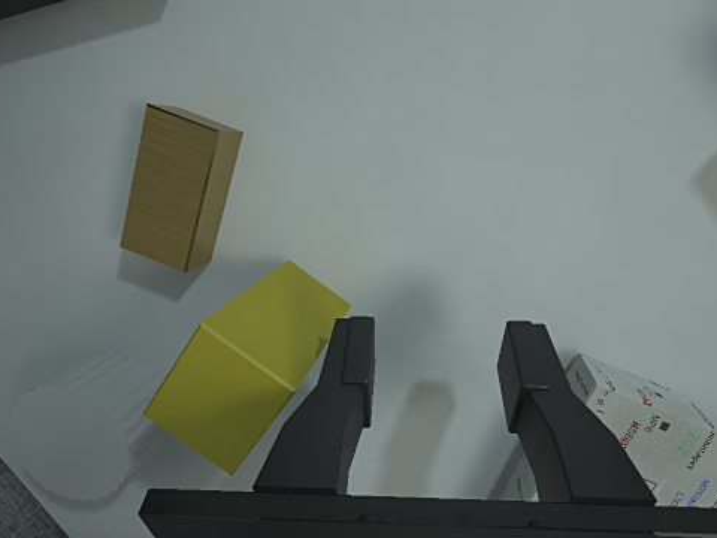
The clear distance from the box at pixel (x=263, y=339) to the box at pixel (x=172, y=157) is 1.0 inches.
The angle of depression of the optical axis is 71 degrees.
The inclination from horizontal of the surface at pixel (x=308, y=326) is 90 degrees.
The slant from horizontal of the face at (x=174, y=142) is 0 degrees.
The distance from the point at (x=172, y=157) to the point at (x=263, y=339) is 3.0 inches.
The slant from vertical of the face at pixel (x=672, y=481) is 90 degrees.
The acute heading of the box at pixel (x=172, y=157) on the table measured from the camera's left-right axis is 71 degrees.
